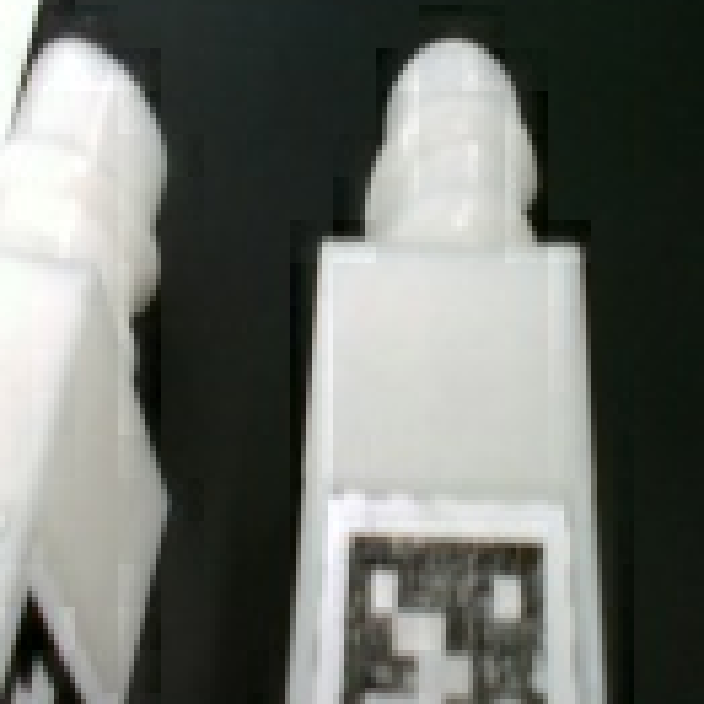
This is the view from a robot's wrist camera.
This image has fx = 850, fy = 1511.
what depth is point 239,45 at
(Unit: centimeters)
Approx. 16.0 centimeters.

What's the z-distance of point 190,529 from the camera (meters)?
Approx. 0.125 meters.

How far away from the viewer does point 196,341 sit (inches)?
Approx. 5.4 inches.

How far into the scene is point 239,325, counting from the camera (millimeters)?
Approx. 137 millimeters.

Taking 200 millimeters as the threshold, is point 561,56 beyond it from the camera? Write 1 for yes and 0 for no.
0

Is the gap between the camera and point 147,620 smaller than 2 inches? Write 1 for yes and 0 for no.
0

